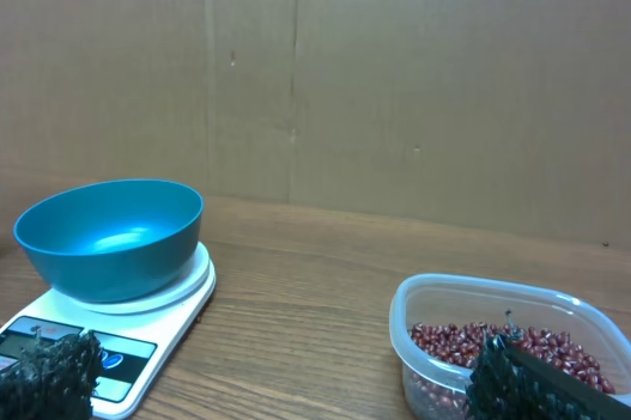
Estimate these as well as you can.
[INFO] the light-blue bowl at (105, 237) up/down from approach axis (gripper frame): down 133 mm
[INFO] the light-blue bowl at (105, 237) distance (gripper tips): 397 mm
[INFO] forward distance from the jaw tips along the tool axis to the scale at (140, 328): 193 mm
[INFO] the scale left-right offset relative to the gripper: left 132 mm
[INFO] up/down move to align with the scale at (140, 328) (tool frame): down 161 mm
